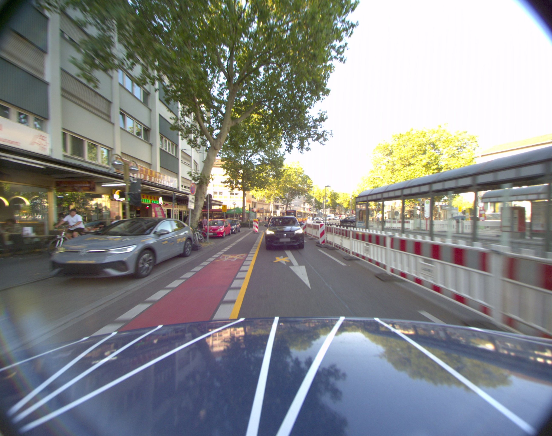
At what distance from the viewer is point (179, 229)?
7.55m

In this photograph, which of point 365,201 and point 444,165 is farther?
point 444,165

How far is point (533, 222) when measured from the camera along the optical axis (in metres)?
11.4

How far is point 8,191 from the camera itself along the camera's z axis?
890cm

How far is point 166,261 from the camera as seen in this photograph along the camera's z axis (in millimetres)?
6337

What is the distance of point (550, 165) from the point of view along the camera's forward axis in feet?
13.1

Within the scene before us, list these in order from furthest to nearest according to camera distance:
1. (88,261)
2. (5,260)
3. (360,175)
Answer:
1. (360,175)
2. (5,260)
3. (88,261)

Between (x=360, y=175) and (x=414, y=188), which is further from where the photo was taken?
(x=360, y=175)

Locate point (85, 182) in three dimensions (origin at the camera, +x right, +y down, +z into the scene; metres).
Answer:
(-9.79, -1.90, 9.92)

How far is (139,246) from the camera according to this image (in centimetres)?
507

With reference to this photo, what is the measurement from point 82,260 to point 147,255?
1279mm

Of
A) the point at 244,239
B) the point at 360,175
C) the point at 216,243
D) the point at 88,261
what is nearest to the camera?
the point at 88,261

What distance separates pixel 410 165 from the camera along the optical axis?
43299 millimetres

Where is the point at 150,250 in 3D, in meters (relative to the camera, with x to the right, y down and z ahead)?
(-3.52, 0.86, 5.39)

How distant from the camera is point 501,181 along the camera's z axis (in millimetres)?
4693

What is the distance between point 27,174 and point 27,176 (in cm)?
27

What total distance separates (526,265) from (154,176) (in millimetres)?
16414

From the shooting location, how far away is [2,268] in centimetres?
604

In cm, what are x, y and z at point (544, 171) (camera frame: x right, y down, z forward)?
(551, -99, 399)

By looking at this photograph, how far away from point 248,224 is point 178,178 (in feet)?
40.6

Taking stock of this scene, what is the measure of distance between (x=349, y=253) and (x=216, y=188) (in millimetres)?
46575

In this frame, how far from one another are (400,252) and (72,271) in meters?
7.08

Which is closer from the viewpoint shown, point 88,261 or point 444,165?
point 88,261
